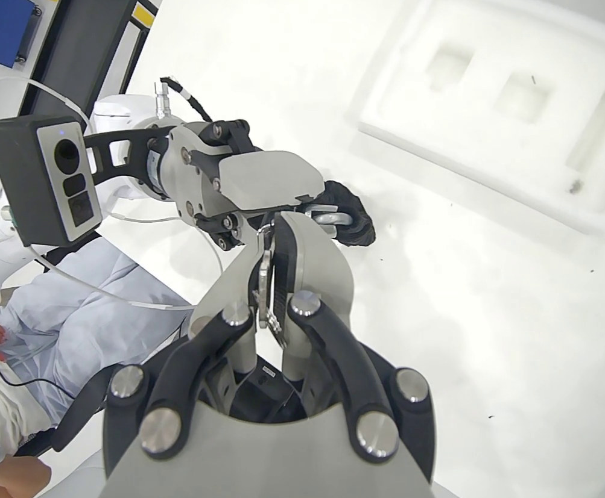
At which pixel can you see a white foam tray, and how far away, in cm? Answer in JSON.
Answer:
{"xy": [470, 168], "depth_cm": 34.4}

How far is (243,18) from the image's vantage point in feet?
1.44

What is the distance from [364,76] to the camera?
40.0 centimetres

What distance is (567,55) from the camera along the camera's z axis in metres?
0.31

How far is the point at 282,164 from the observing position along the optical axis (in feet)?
0.54

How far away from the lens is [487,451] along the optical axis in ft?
1.29

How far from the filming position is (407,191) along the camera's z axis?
0.40 meters

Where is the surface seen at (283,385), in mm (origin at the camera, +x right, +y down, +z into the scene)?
(-62, 398, 843)

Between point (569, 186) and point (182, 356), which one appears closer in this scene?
point (182, 356)

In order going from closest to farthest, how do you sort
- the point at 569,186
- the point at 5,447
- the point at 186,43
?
the point at 569,186 → the point at 186,43 → the point at 5,447

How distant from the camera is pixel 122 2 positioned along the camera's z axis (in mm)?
765

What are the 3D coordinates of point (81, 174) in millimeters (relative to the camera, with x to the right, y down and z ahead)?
(-130, -43, 153)

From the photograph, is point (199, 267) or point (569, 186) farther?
point (199, 267)

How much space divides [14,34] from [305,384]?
233.0 cm

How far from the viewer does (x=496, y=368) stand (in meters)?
0.39

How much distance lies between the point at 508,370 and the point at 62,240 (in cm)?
49.0

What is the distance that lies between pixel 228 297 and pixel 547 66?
440mm

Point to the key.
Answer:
[265, 282]

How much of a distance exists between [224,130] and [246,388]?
852mm
